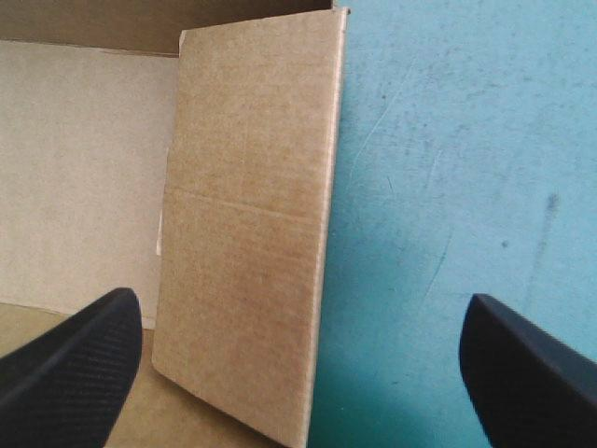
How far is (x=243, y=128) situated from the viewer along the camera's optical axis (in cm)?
19.0

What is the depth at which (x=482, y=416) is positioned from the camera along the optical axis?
110 mm

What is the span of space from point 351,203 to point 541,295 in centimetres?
12.4

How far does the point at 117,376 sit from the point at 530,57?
288 mm

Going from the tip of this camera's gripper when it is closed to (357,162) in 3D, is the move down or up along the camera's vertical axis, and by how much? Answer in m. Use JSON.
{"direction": "up", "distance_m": 0.057}

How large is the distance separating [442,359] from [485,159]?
0.410 ft

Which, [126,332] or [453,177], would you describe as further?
[453,177]

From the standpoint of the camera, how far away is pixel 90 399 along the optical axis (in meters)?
0.096

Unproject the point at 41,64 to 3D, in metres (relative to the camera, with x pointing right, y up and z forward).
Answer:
(-0.176, 0.094, 0.320)

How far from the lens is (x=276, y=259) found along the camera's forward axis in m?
0.175

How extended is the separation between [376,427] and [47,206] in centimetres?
25.6

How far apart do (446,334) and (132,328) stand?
21.6 cm

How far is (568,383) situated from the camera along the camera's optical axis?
79mm

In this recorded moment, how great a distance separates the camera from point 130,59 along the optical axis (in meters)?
0.313

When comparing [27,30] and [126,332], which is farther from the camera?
[27,30]

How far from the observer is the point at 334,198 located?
29.3cm

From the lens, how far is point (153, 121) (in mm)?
309

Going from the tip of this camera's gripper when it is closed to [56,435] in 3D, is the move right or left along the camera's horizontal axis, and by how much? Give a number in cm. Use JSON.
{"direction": "left", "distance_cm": 4.4}

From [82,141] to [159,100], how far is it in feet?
0.194

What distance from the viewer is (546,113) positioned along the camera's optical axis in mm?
283

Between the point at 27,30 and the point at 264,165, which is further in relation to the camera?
the point at 27,30

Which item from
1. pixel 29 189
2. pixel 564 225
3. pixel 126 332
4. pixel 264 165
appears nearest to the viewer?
pixel 126 332

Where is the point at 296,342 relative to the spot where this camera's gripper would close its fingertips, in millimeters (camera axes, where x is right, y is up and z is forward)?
(-2, -19, 45)

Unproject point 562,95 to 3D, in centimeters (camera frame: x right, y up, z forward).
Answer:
(16.1, 6.5, 28.3)

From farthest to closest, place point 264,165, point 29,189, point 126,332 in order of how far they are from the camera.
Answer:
point 29,189 → point 264,165 → point 126,332

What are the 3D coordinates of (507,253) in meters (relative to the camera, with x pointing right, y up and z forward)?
(0.127, -0.031, 0.280)

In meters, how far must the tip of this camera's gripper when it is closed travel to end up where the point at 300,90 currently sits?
0.089
